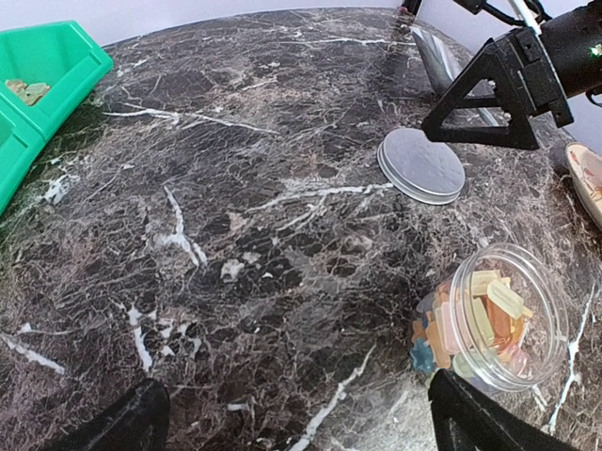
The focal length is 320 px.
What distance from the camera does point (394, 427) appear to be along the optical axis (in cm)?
15.4

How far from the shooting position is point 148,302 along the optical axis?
175 millimetres

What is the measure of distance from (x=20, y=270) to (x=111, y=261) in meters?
0.075

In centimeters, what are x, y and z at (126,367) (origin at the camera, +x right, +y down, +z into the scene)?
(-9.3, 7.8, 15.2)

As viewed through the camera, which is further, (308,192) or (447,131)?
(308,192)

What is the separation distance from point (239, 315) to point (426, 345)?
0.109m

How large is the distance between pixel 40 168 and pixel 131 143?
0.087 meters

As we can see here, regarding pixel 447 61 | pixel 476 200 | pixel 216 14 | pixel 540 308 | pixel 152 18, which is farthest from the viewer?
pixel 216 14

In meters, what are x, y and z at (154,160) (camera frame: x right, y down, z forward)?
(-0.109, -0.053, 0.235)

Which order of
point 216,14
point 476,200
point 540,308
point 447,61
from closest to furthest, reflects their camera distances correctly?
point 540,308
point 476,200
point 447,61
point 216,14

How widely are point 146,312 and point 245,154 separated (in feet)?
0.467

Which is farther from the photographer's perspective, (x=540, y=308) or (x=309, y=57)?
(x=309, y=57)

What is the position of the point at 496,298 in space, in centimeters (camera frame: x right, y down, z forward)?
(11.7, 4.1, 15.8)

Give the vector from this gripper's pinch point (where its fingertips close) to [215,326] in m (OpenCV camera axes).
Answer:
(-0.046, 0.003, 0.082)

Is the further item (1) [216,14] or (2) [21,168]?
(1) [216,14]

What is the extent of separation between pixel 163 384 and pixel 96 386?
41 mm

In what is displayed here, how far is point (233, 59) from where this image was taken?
33.5 centimetres

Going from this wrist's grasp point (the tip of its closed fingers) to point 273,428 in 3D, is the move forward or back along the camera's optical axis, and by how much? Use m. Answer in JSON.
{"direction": "forward", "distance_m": 0.055}

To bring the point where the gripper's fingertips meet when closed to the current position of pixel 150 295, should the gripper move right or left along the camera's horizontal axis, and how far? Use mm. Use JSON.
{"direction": "left", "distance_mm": 87}

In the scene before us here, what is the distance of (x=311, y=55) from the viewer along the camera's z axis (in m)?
0.364

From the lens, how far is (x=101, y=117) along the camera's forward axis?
25.6 cm

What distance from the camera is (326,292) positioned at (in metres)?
0.196

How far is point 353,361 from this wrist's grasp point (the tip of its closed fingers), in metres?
0.091

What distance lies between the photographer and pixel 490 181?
284mm

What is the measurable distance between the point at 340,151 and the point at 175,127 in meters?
0.144

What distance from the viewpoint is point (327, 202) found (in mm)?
236

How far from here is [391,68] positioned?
383 mm
